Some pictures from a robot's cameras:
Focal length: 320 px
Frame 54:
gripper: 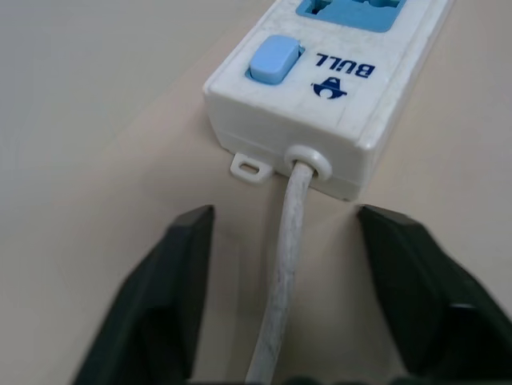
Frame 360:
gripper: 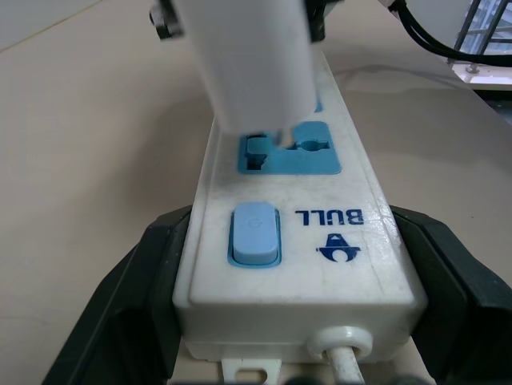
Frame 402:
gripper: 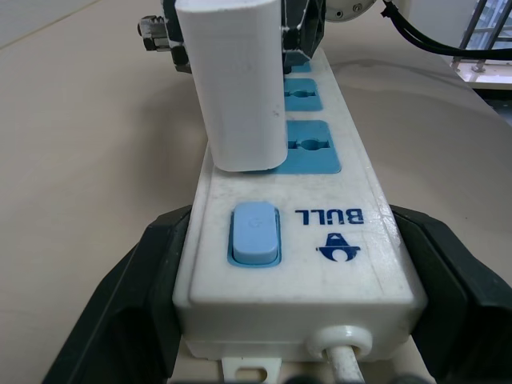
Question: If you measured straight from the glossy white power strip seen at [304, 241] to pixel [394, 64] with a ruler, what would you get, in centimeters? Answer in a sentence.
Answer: I get 23 centimeters.

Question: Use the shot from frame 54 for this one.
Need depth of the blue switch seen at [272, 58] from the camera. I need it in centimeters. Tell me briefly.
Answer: 10 centimeters, roughly.

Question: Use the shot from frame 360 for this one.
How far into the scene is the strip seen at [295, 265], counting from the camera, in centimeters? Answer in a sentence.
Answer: It's roughly 8 centimeters from the lens.

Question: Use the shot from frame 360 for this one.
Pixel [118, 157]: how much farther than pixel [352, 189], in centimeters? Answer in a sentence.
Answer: It's 6 centimeters farther away.

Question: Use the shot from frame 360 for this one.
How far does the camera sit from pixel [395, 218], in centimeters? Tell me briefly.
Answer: Somewhere near 9 centimeters.

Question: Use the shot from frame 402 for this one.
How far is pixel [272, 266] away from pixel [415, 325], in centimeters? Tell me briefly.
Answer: approx 4 centimeters

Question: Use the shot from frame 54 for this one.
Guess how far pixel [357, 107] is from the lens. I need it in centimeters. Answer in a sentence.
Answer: It's about 9 centimeters away.

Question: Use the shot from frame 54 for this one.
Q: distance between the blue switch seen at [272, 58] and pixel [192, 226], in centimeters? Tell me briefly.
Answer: Looks like 6 centimeters.

